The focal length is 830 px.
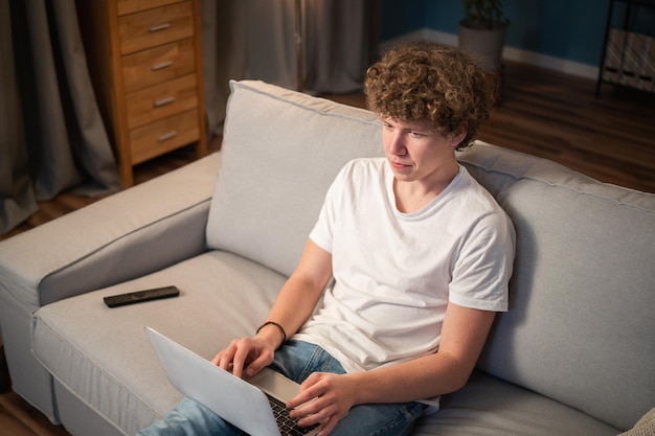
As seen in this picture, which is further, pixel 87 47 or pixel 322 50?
pixel 322 50

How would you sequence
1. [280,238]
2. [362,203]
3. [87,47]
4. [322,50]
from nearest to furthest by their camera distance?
[362,203] → [280,238] → [87,47] → [322,50]

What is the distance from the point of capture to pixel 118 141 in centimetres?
334

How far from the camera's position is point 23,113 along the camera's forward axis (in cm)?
323

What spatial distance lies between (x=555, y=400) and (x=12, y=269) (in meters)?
1.25

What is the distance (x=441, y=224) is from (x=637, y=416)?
0.51 metres

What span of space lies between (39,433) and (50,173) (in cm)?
142

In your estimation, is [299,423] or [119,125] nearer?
[299,423]

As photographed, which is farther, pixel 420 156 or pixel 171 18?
pixel 171 18

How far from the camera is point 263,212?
6.75ft

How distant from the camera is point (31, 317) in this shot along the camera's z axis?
6.35 ft

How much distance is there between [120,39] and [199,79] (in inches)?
19.0

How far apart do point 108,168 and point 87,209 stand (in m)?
1.25

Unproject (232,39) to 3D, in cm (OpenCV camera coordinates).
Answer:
(-45, -84, 390)

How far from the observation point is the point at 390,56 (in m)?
1.61

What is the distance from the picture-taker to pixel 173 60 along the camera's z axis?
11.1 feet

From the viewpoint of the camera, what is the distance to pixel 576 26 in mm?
4707

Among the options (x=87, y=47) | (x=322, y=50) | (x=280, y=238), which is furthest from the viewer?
(x=322, y=50)

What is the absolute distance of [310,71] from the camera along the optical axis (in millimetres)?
4555

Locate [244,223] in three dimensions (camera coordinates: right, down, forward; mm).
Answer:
(-210, 13, 2096)

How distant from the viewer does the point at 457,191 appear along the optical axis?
1599 mm

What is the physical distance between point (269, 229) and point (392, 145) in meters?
0.59

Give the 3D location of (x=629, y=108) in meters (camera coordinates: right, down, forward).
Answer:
(1.58, -0.58, 4.34)
